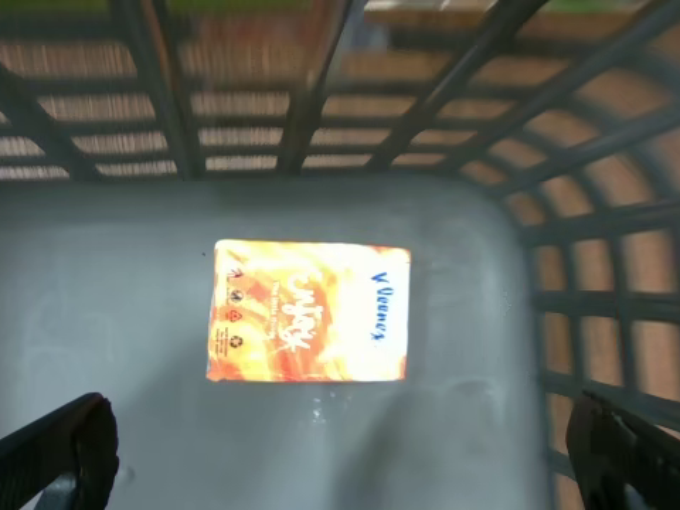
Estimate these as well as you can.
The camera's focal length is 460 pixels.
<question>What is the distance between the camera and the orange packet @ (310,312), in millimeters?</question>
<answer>176</answer>
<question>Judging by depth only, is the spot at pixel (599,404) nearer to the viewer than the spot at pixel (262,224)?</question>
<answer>Yes.</answer>
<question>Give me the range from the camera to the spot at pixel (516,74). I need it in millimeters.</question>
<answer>122</answer>
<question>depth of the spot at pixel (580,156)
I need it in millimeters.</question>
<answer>152</answer>
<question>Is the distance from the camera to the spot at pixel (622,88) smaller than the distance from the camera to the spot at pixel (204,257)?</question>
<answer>Yes.</answer>
